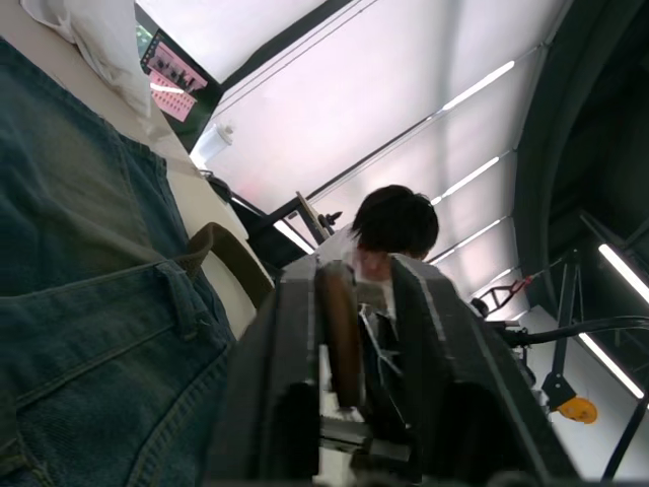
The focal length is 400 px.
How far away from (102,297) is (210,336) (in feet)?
0.296

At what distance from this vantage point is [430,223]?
3.386 ft

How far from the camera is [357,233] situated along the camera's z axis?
1.020m

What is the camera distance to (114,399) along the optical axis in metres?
0.184

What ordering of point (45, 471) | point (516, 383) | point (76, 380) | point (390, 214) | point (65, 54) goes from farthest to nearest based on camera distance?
point (390, 214)
point (65, 54)
point (76, 380)
point (45, 471)
point (516, 383)

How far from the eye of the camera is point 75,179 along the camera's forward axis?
286 millimetres

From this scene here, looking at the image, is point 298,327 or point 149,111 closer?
point 298,327

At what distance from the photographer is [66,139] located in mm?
311

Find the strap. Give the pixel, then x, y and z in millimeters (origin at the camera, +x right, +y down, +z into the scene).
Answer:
(337, 336), at (3, 20, 83)

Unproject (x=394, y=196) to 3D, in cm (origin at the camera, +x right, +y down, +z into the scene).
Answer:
(18.5, -11.7, 102.5)

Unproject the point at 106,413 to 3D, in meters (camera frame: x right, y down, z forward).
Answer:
(-0.096, 0.076, 0.175)

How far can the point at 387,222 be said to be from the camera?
3.254ft

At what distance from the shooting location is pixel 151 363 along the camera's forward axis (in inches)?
8.93

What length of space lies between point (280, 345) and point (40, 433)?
0.130 metres

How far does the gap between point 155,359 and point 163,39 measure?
2.591 ft

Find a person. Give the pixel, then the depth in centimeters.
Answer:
[395,224], 98.9 centimeters

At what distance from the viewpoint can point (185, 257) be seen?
0.340 m

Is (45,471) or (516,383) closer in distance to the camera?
(516,383)

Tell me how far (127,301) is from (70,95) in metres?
0.229
